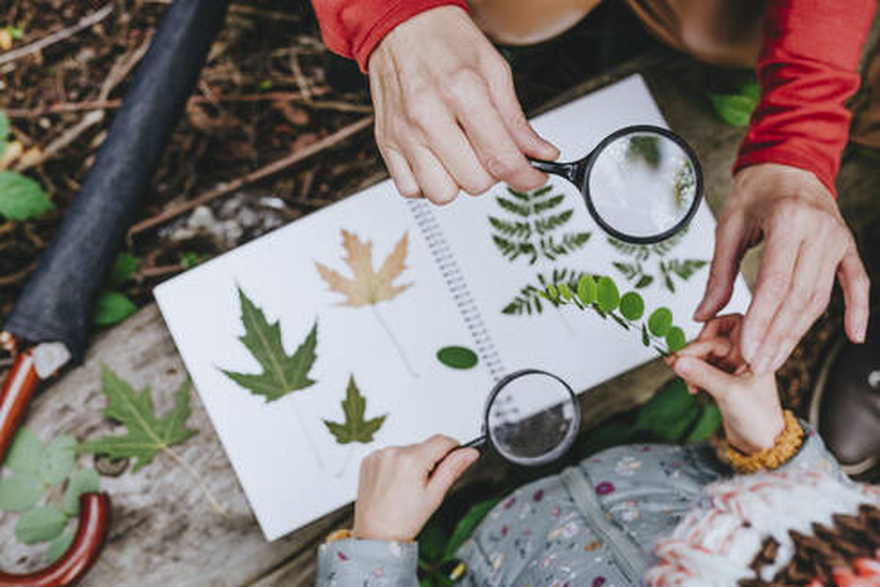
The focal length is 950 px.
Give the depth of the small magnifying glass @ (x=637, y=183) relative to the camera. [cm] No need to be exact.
61 cm.

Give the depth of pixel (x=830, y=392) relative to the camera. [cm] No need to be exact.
86 cm.

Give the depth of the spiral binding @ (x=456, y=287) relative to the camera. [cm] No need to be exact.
75 cm.

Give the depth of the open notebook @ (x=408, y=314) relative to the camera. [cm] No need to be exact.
75 cm.

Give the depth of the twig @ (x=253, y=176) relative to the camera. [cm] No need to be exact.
89 cm.

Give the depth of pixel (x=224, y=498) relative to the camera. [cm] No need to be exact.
76 cm.

